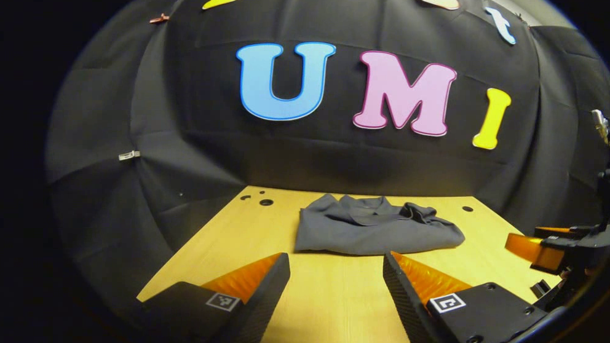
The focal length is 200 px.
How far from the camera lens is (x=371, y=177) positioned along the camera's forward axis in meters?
0.727

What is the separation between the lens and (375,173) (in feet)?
2.342

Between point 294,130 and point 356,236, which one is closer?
point 356,236

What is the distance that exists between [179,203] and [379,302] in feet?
2.775

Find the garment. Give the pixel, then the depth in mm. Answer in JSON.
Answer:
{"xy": [372, 233], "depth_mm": 480}

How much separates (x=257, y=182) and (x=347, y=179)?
38.1 centimetres

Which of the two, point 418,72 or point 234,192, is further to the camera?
point 234,192

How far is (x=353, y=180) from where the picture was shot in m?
0.747

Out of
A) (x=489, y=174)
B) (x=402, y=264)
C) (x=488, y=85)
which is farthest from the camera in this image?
(x=489, y=174)

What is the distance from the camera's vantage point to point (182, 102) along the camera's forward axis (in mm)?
670

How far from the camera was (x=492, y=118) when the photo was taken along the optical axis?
0.490 m

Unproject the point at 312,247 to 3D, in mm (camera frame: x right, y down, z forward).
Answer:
(12, 214, 458)

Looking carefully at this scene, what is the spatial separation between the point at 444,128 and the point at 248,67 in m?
0.746

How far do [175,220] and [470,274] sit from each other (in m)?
1.074

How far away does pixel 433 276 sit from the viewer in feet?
0.306

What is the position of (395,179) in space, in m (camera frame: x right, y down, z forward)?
(0.354, 0.038, 0.714)

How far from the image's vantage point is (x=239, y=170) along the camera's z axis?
80.6 centimetres

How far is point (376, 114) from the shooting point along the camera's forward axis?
0.598 meters
